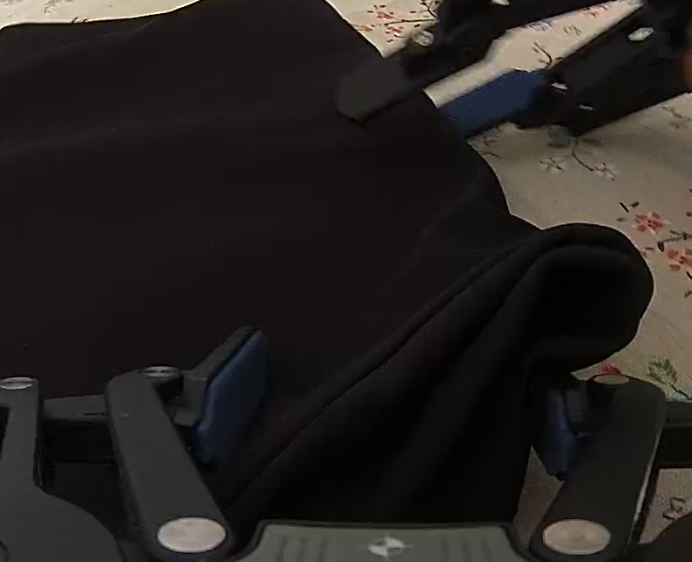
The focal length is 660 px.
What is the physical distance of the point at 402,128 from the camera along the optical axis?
0.667 ft

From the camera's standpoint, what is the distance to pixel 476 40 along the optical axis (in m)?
0.165

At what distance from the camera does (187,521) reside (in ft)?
0.224

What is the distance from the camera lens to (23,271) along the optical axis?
17.9cm

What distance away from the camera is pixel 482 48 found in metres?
0.169

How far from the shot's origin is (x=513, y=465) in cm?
11.6

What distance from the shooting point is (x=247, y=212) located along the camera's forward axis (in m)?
0.192

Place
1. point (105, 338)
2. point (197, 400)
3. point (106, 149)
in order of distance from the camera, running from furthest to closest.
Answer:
point (106, 149) > point (105, 338) > point (197, 400)

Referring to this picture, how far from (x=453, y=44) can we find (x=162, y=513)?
14.1 cm

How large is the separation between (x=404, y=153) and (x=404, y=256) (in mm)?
38

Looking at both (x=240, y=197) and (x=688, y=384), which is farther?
(x=240, y=197)

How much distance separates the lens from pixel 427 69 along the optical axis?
0.575ft

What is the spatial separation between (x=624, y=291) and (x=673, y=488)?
1.70 inches

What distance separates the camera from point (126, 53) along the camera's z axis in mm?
260

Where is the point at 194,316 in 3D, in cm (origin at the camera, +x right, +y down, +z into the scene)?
(-4.0, 1.0, 16.8)

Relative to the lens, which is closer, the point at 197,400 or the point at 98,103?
the point at 197,400

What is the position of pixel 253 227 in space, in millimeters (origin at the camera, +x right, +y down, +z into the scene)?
(-27, -15, 188)

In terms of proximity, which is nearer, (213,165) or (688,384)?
(688,384)

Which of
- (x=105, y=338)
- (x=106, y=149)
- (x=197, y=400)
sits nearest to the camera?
(x=197, y=400)

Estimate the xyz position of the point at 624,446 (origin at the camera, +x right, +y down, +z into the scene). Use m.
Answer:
(0.036, 0.023, 0.079)

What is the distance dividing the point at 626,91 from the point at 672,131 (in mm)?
39

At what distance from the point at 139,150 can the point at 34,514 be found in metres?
0.163

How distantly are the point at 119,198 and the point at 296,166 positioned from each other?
5.7 cm
